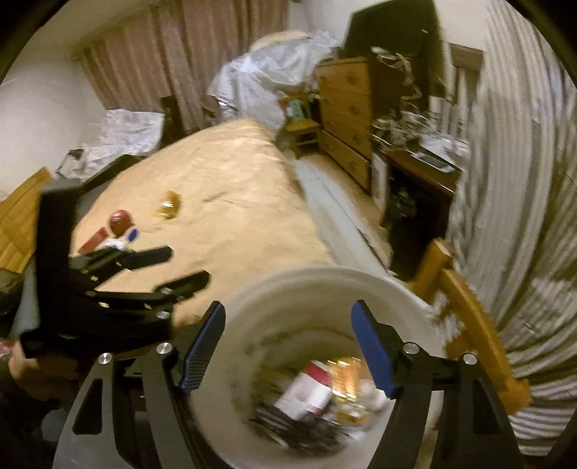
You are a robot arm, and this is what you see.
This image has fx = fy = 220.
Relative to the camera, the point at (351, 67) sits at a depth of 897 millimetres.
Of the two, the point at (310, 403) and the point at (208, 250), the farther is the point at (208, 250).
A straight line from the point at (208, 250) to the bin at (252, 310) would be 164 millimetres long.
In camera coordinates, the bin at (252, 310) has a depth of 273 millimetres.
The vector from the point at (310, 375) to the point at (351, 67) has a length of 1358 millimetres.
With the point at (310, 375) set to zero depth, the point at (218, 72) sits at 1630 millimetres.
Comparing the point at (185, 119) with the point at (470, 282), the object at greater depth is the point at (185, 119).
